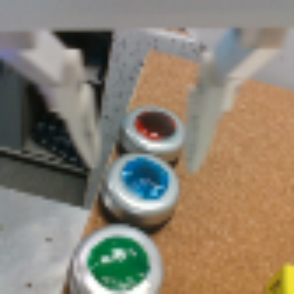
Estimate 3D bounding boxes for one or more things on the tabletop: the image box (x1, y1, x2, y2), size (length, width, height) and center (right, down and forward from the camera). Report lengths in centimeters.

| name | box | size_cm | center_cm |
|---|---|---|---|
| blue silver round button | [102, 154, 178, 228] | [6.5, 6.1, 4.3] | [-0.9, 4.3, 33.1] |

